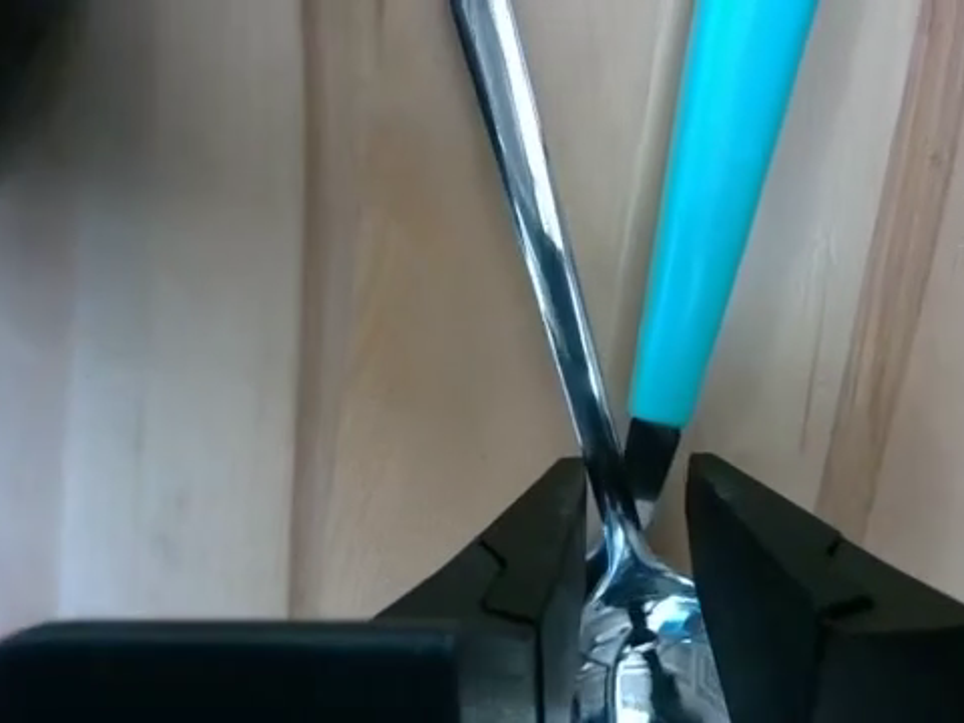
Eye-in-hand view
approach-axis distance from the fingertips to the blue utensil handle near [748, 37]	0.006 metres
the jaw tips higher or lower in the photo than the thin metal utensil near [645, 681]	Higher
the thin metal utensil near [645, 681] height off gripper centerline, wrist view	Down 0.036 metres
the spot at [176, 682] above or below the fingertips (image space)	Below
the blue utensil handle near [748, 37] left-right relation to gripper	Right
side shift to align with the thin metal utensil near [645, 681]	Right 0.002 metres
